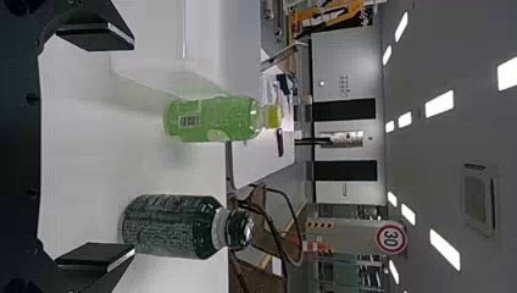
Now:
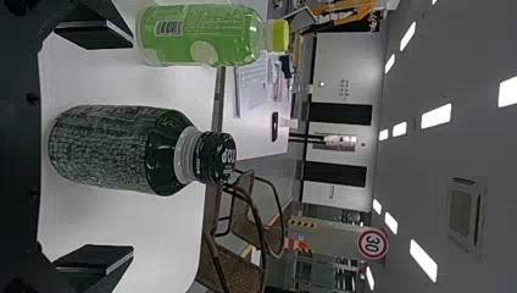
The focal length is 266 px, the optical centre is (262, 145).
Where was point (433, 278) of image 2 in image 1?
[457, 268]
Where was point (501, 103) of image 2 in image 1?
[501, 86]
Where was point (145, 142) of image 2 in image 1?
[191, 228]
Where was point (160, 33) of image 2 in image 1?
[183, 125]
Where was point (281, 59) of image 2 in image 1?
[278, 78]
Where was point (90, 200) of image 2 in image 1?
[148, 261]
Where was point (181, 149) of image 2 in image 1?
[216, 226]
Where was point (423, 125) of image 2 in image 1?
[428, 113]
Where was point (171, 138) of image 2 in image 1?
[208, 222]
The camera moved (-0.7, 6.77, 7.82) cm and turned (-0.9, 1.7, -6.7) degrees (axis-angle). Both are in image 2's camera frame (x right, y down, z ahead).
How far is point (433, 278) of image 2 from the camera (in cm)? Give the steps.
In image 1: (457, 268)
Lens distortion: small
Without the rotation = (457, 268) rotated by (0.9, -1.7, 6.7) degrees = (429, 281)
Disparity in x = 429 − 433 = -4 px, too small to triangulate
Estimated depth ≈ 370.1 cm
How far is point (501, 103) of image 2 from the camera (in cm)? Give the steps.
In image 1: (501, 86)
Lens distortion: small
Without the rotation = (501, 86) rotated by (0.9, -1.7, 6.7) degrees = (493, 110)
Disparity in x = 493 − 501 = -8 px, too small to triangulate
Estimated depth ≈ 270.9 cm
